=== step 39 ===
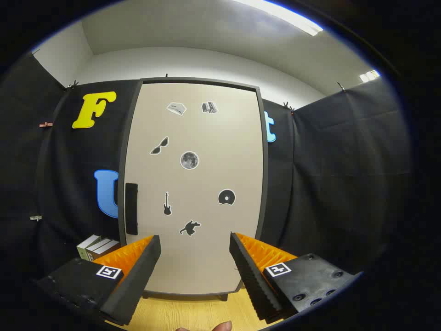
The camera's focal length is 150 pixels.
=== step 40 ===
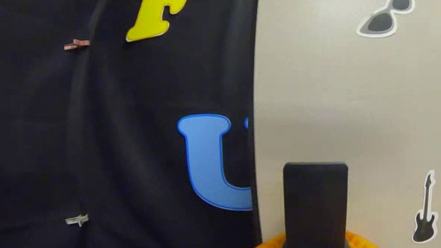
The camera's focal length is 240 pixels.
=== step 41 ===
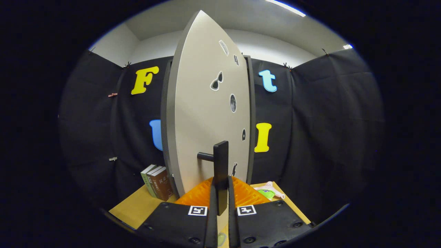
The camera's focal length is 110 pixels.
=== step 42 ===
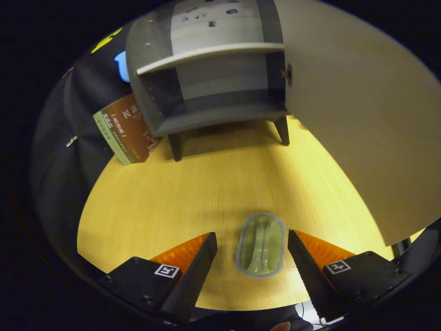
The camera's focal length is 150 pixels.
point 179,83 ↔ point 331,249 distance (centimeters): 58.7
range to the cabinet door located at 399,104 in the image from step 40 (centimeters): 11.5
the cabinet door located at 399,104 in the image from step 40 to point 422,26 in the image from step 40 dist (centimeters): 6.7
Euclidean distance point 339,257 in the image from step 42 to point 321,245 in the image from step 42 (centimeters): 2.5
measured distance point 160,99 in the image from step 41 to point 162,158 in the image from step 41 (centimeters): 47.6
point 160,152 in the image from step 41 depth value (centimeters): 71.9
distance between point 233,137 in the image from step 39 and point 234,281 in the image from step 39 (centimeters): 50.7
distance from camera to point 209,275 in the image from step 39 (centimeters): 33.1
